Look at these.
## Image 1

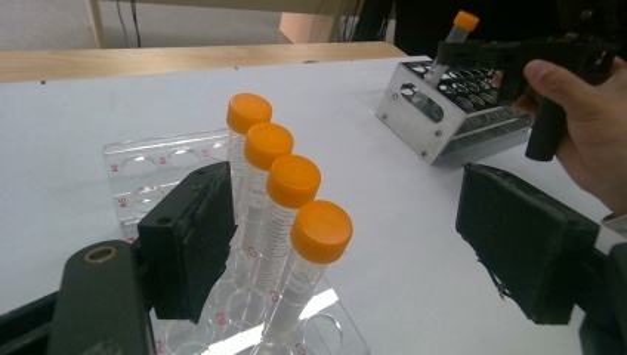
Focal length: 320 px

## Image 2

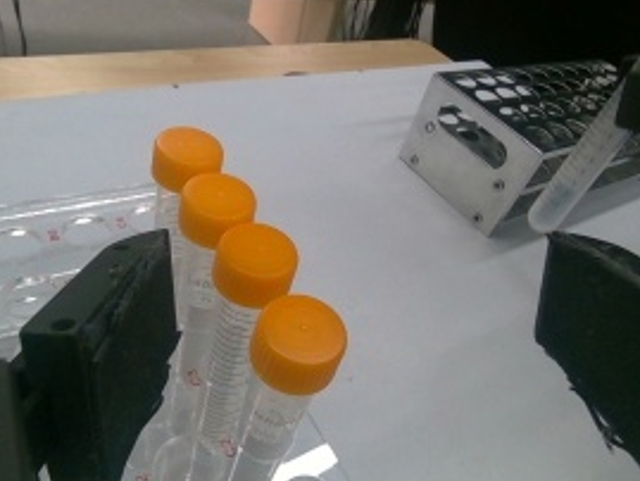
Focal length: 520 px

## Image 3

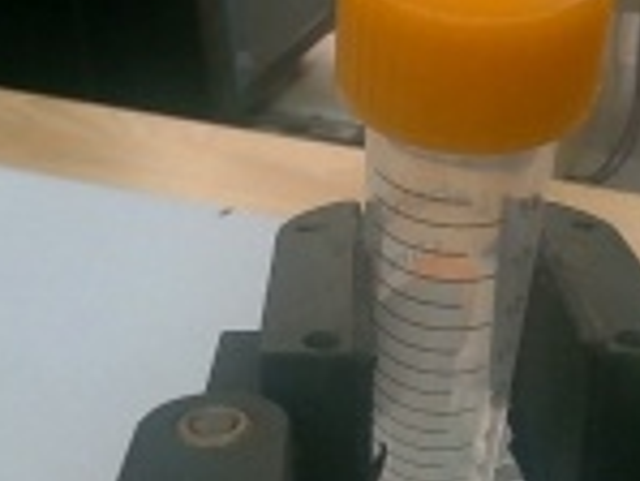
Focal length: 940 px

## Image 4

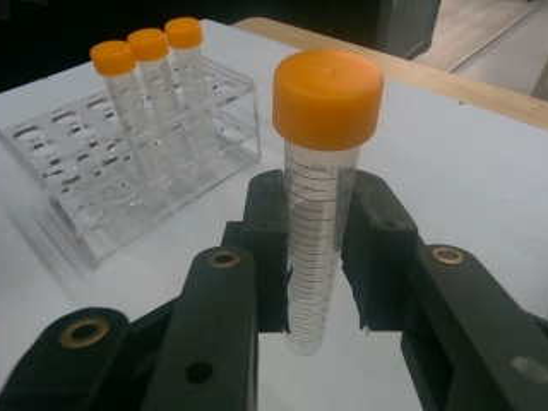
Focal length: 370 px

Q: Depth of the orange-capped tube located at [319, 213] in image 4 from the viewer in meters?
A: Approx. 0.077 m
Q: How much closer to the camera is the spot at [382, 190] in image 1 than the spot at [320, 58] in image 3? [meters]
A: 1.808 m
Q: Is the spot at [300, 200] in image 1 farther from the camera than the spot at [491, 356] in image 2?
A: No
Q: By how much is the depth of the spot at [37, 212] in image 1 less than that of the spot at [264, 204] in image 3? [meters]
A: 0.252 m
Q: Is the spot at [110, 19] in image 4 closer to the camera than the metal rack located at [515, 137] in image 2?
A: No
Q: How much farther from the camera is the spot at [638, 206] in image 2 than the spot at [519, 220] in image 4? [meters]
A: 0.203 m
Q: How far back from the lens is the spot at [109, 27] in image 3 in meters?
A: Approx. 1.536 m
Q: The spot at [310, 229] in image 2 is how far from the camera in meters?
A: Approx. 0.329 m
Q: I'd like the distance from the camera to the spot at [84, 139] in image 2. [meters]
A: Approx. 0.338 m
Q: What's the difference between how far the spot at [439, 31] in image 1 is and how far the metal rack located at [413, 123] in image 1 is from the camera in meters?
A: Approx. 0.885 m
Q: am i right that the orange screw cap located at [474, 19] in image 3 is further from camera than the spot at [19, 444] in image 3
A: No
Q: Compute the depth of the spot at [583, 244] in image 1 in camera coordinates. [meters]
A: Approx. 0.065 m
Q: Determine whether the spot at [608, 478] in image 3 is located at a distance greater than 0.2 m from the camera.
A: No
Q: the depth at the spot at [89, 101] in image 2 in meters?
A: Approx. 0.371 m
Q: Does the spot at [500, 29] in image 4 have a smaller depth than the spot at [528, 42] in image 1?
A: No
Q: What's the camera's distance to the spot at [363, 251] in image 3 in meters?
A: Approx. 0.089 m
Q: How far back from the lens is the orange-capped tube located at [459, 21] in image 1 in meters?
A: Approx. 0.315 m
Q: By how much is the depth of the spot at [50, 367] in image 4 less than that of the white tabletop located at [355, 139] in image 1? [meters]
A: 0.315 m
